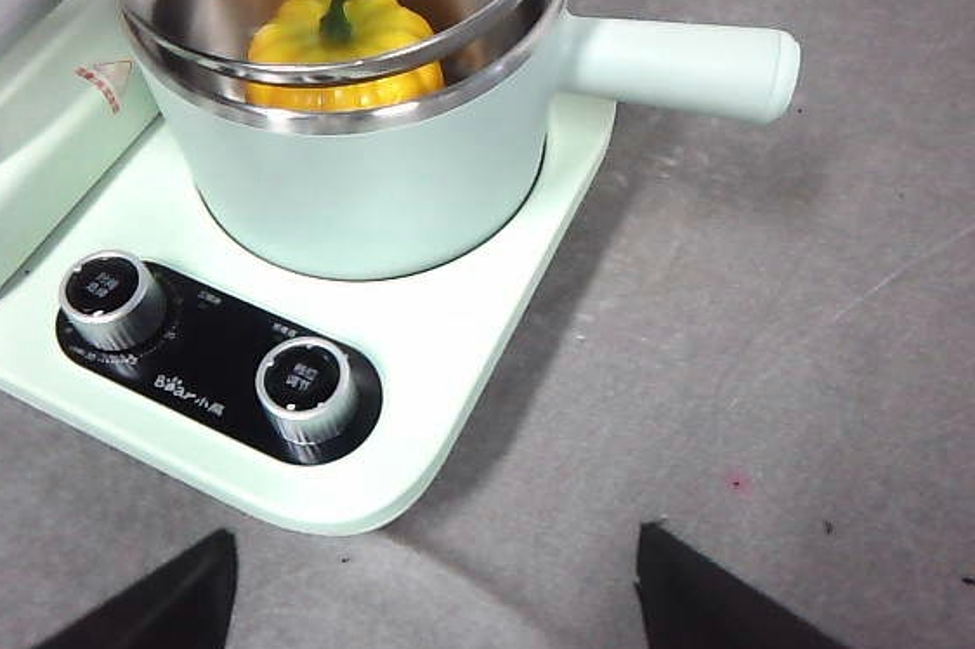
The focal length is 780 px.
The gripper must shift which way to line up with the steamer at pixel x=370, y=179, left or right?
To grasp the steamer at pixel x=370, y=179, the jaws have to slide left.
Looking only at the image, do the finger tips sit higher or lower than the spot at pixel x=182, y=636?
The finger tips are higher in the image.
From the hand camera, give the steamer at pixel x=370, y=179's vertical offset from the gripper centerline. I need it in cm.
Viewed through the wrist-mounted camera, the steamer at pixel x=370, y=179 is displaced vertically from the gripper's boresight by 3.6 centimeters up.
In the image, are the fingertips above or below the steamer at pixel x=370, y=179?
The fingertips appear below the steamer at pixel x=370, y=179 in the image.
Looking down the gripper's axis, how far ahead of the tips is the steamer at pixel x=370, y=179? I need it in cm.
To be level with the steamer at pixel x=370, y=179, the gripper must still advance 15.9 centimeters.
